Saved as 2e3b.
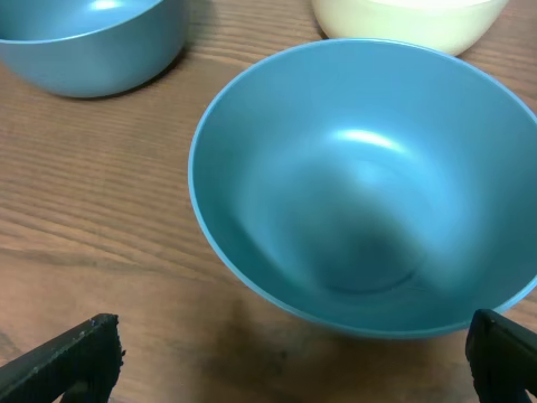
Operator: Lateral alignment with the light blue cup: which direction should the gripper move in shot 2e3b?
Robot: left
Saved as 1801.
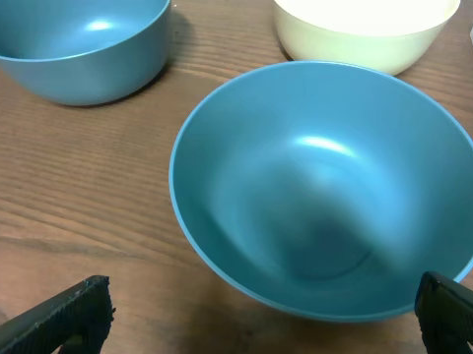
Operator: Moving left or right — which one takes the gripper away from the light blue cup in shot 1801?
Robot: left
